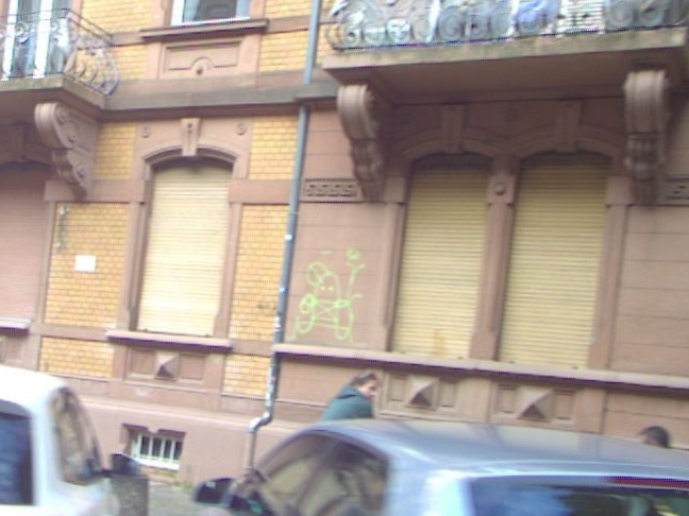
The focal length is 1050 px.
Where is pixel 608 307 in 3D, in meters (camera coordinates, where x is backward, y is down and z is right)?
(-11.02, 0.50, 2.54)

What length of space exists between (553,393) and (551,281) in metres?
1.14

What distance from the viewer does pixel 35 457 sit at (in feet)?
10.4

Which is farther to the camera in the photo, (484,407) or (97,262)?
(97,262)

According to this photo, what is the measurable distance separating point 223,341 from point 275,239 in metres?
1.31

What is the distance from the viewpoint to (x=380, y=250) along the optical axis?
12.0 meters

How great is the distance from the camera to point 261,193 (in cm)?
1272

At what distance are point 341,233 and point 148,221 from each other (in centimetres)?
274

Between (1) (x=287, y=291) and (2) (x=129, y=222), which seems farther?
(2) (x=129, y=222)

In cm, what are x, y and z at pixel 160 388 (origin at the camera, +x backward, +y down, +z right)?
(-1281, 152, -227)

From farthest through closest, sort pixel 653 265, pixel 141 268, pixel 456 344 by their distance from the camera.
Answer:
pixel 141 268 > pixel 456 344 > pixel 653 265

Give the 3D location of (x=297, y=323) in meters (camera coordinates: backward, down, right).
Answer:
(-12.16, 0.71, -0.54)

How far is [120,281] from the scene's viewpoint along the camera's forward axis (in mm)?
13252

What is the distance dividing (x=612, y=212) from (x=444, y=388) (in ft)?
7.63

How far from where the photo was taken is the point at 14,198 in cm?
1433

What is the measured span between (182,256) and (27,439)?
9.87 metres

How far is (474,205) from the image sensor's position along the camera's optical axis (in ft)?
39.1

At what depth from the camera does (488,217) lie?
11834 mm

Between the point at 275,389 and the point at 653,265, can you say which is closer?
the point at 653,265

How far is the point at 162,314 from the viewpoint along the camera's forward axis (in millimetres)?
13177

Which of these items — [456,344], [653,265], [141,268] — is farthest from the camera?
[141,268]

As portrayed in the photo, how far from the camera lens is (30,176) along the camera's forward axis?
1427 cm

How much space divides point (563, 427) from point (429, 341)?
5.54 feet
